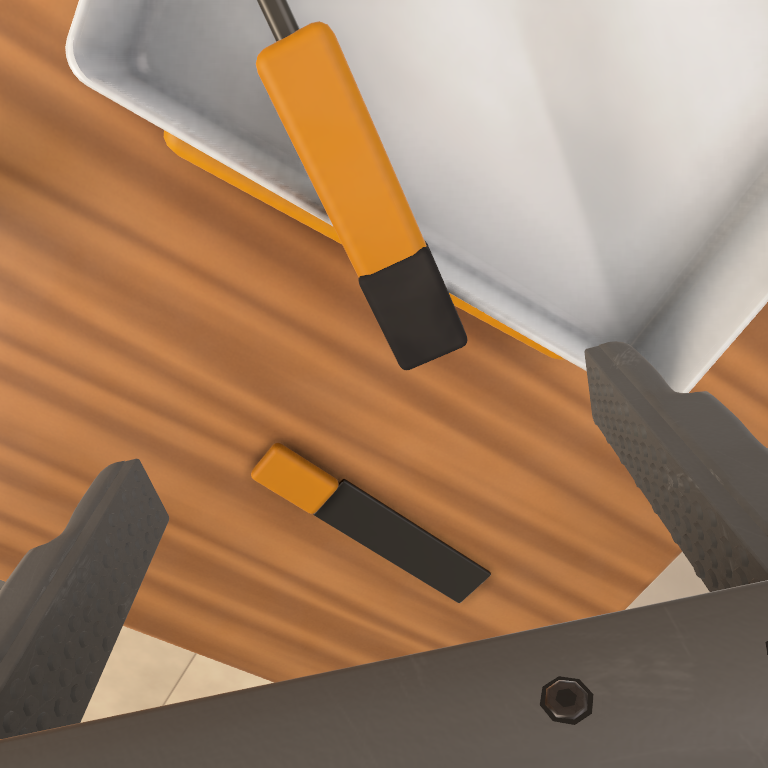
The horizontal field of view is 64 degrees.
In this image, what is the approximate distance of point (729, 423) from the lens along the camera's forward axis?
10.6 centimetres

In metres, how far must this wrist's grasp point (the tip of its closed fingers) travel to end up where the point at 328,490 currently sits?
0.246

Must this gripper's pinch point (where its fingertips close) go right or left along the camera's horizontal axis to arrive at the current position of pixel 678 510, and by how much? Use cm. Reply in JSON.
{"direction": "right", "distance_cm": 5.5}

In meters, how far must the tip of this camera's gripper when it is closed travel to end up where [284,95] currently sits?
0.110

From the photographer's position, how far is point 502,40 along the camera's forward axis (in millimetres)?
244

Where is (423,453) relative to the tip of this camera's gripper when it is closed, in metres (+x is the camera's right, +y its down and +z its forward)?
(0.030, 0.031, 0.239)

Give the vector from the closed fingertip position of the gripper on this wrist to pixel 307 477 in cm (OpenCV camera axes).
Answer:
(-4.3, 4.5, 23.3)

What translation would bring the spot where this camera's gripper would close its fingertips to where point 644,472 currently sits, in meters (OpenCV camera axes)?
(0.055, 0.004, -0.035)

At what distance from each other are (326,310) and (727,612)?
12.01 inches

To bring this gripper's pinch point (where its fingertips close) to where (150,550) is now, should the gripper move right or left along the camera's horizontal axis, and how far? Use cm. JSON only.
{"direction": "left", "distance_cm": 5.1}

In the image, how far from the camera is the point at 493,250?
280mm

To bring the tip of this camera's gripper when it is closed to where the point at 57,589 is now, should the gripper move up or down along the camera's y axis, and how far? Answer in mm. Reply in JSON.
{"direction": "down", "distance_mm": 25}

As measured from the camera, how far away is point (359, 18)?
0.240 metres

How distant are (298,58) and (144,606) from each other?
393mm

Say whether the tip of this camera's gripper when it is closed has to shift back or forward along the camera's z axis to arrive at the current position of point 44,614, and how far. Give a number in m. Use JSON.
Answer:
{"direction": "back", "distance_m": 0.045}

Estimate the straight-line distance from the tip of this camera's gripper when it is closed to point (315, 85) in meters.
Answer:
0.110

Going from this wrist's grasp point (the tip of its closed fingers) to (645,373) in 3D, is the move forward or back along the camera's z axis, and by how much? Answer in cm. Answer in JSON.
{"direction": "back", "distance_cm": 2.7}

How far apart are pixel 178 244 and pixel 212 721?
1.002 feet

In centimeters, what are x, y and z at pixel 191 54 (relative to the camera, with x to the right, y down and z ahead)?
(-7.6, -13.0, 24.5)

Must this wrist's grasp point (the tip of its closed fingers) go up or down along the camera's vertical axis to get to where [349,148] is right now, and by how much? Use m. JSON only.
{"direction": "up", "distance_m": 0.087}
